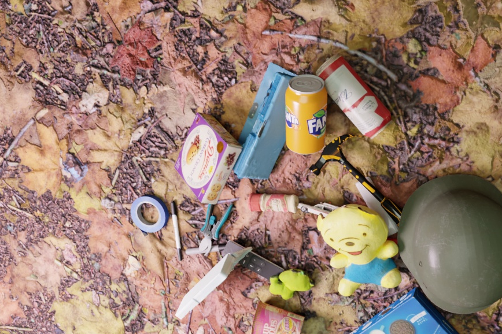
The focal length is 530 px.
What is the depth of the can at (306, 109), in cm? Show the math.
Edge pixels: (306, 74), (306, 154)
True span across the line of sight ≈ 15.6 cm
Span in pixels = 154 - 74 = 80 px
Depth = focal length × true span / span in pixels = 530 × 15.6 / 80 = 103.3 cm
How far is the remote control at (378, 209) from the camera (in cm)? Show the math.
Edge pixels: (357, 182), (395, 233)
True span across the line of sight ≈ 13.1 cm
Span in pixels = √((395 - 357)² + (233 - 182)²) = 64 px
Depth = focal length × true span / span in pixels = 530 × 13.1 / 64 = 108.5 cm
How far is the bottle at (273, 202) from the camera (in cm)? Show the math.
Edge pixels: (248, 201), (298, 204)
True span across the line of sight ≈ 10.8 cm
Span in pixels = √((298 - 248)² + (204 - 201)²) = 50 px
Depth = focal length × true span / span in pixels = 530 × 10.8 / 50 = 114.5 cm
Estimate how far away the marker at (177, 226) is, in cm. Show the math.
Edge pixels: (172, 201), (181, 260)
True span across the line of sight ≈ 14.3 cm
Span in pixels = √((181 - 172)² + (260 - 201)²) = 60 px
Depth = focal length × true span / span in pixels = 530 × 14.3 / 60 = 126.3 cm
